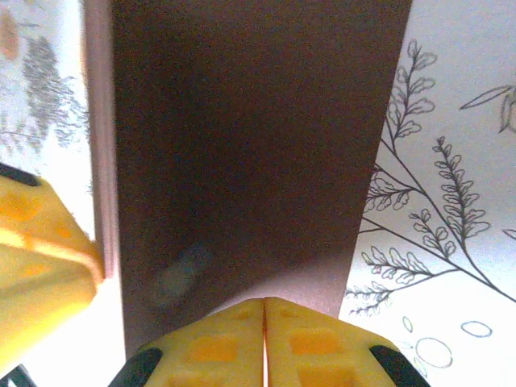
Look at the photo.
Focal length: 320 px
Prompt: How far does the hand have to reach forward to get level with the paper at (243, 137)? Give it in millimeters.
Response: Around 19 mm.

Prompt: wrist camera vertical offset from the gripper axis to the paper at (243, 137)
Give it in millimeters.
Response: 48 mm up.

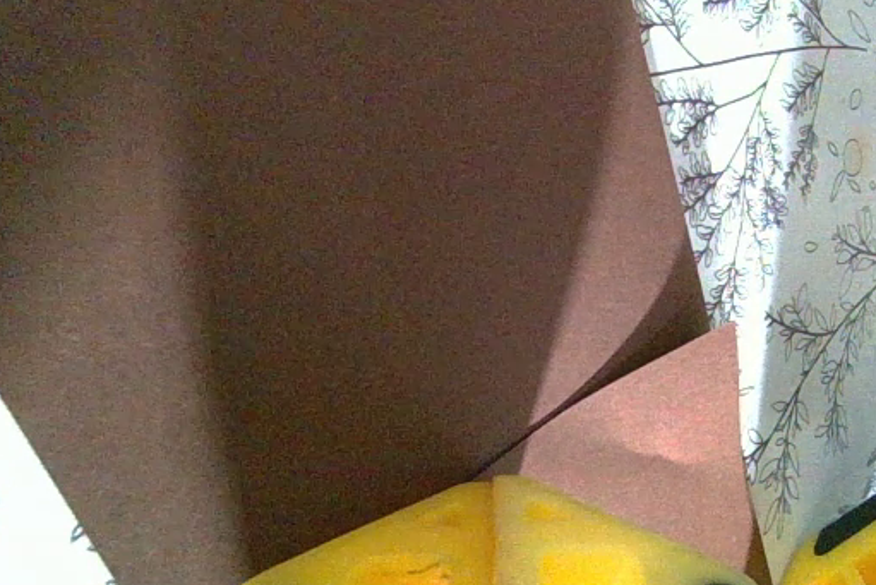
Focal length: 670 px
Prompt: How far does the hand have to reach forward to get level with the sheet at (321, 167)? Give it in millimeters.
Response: Around 8 mm.

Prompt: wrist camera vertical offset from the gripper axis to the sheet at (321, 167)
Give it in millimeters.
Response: 48 mm up.

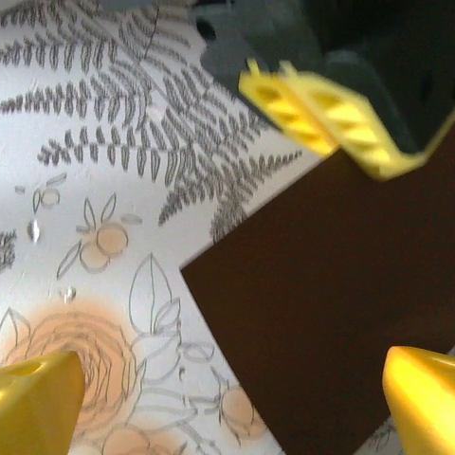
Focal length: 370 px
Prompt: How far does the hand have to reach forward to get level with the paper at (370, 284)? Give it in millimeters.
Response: Around 34 mm.

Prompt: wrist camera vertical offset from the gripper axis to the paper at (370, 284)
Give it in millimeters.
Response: 2 mm up.

